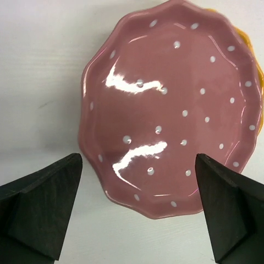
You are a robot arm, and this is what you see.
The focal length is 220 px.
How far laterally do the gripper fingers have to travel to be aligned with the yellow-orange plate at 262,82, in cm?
13.2 cm right

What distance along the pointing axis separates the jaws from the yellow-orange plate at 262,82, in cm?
approx. 11.0 cm

